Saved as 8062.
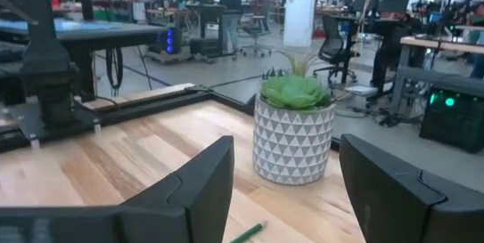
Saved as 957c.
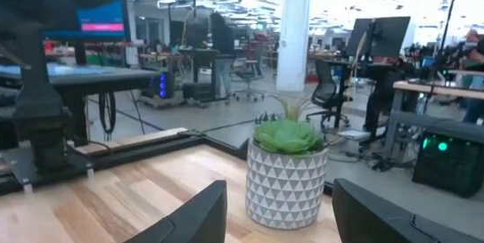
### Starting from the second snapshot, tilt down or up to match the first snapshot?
Down.

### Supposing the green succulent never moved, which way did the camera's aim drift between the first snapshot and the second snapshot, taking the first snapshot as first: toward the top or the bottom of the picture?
The top.

